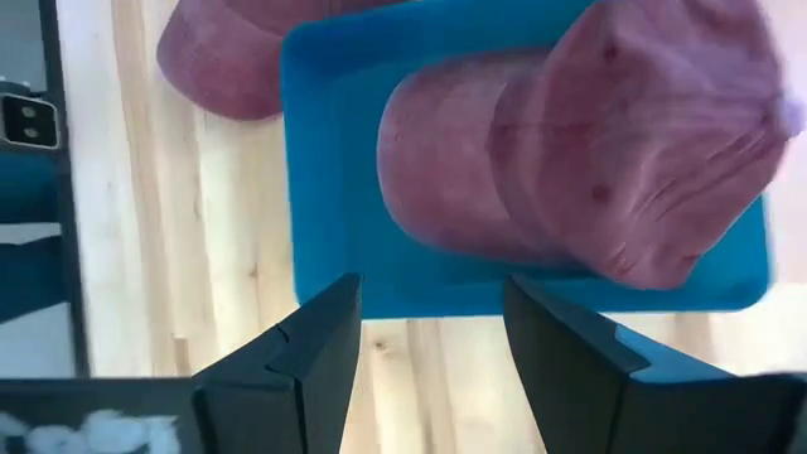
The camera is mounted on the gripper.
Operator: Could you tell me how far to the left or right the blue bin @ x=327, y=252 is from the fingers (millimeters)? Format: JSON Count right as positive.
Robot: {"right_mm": -64}
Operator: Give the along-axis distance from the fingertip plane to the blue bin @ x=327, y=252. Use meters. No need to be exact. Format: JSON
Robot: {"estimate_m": 0.18}
